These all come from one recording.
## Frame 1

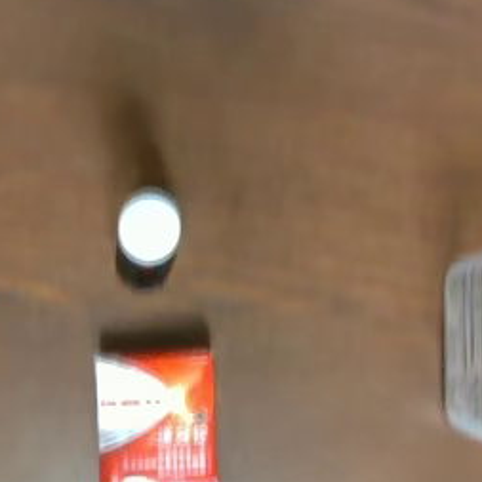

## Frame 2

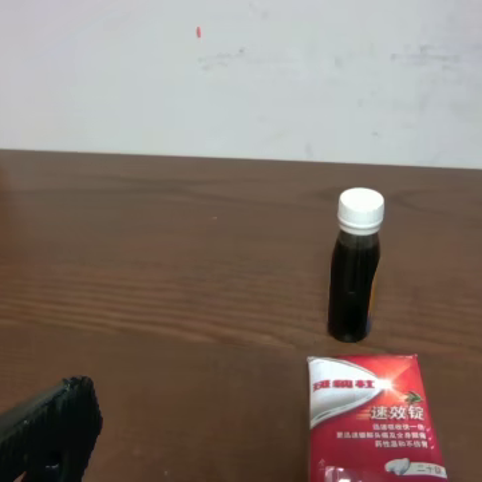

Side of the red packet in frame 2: right.
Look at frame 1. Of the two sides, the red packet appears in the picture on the left.
